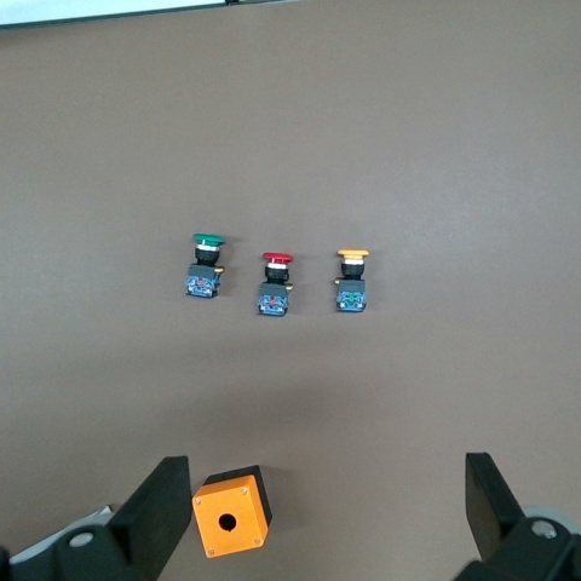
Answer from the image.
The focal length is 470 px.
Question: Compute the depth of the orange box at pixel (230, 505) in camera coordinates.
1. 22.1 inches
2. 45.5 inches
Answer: 1

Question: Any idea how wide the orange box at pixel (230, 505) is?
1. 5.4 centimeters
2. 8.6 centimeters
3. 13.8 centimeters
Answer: 2

